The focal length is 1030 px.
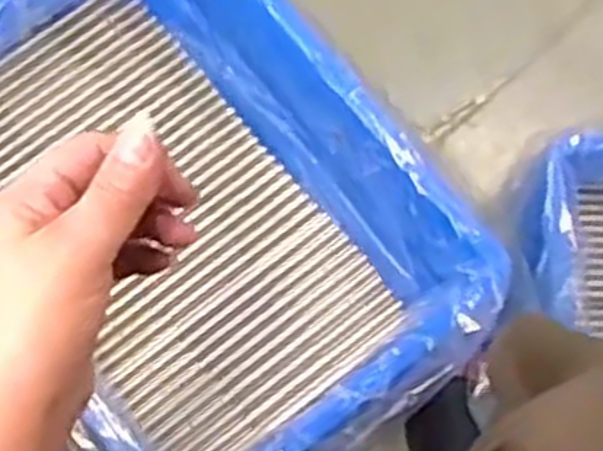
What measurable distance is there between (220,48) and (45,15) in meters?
0.150

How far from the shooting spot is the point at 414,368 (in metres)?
0.704

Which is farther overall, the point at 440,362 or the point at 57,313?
the point at 440,362

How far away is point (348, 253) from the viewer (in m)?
0.772

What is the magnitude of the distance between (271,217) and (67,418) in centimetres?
41.4

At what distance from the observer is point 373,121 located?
759mm

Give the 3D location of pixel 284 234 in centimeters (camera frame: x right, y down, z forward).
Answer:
(-1.3, 0.7, 77.8)

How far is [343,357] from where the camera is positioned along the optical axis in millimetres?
745

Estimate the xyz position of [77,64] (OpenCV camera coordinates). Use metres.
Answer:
(-0.173, -0.125, 0.791)

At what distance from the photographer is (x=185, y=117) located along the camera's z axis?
0.797m

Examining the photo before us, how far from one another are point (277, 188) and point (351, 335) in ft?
0.419

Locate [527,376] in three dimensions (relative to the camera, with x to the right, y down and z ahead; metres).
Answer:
(0.130, 0.087, 0.597)

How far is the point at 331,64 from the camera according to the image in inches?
29.76

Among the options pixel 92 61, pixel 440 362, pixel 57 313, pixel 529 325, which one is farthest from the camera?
pixel 92 61

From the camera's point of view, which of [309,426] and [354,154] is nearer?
[309,426]

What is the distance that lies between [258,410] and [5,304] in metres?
0.371

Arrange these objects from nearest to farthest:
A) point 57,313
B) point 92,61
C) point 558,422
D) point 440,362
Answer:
1. point 57,313
2. point 558,422
3. point 440,362
4. point 92,61

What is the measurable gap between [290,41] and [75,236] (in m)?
0.427

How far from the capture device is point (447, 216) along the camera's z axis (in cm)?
74.5

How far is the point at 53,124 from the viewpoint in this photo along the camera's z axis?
2.533 feet

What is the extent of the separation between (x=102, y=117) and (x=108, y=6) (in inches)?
3.71

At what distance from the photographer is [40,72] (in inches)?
31.14

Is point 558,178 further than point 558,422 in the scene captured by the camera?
Yes
